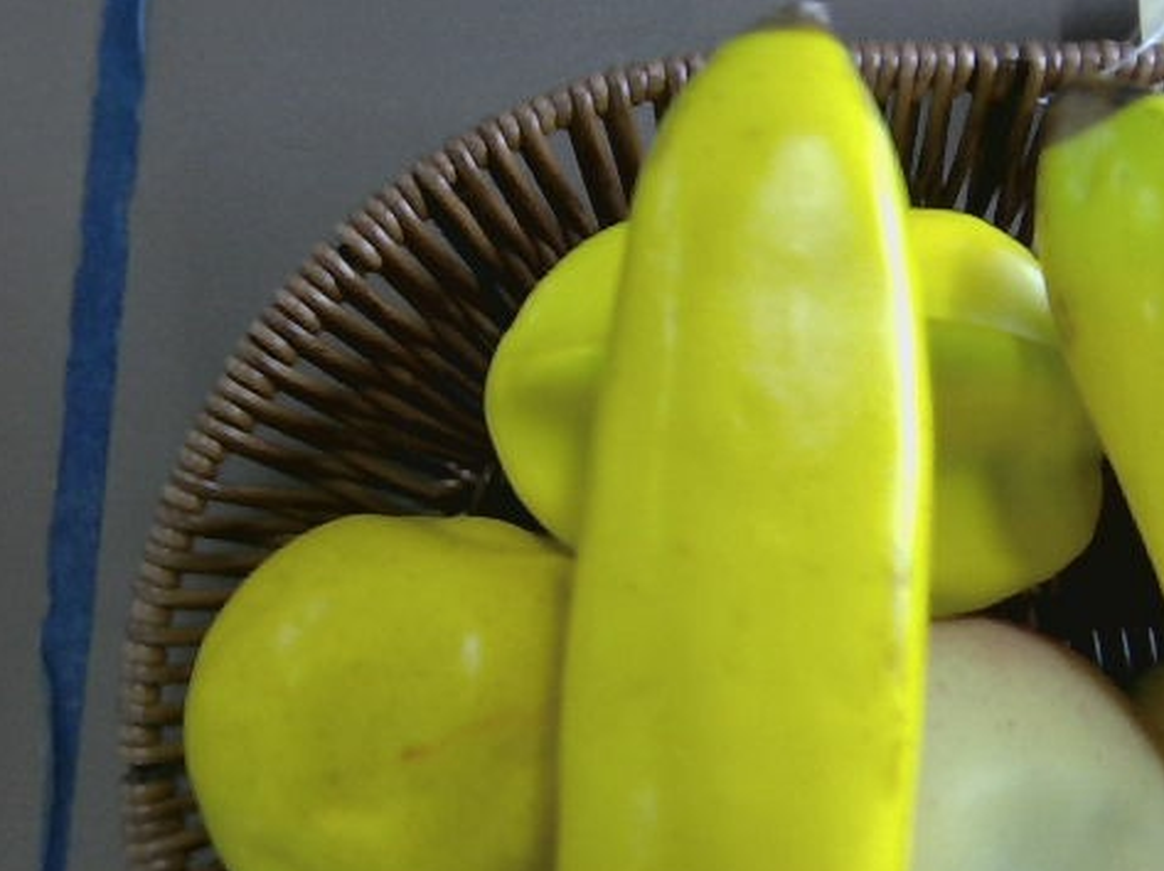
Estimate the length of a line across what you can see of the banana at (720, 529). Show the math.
True size ≈ 3.8 cm
Opposite edges: (583, 523), (927, 540)
Apparent size = √((927 − 583)² + (540 − 523)²) = 344 px
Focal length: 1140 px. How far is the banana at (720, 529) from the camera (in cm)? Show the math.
Distance = focal length × true size / apparent size = 1140 × 3.8 / 344 = 12.6 cm
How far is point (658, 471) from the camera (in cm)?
12.4
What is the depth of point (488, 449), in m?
0.217
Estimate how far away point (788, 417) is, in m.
0.121
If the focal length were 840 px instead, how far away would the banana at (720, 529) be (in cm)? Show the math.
Distance = focal length × true size / apparent size = 840 × 3.8 / 344 = 9.3 cm
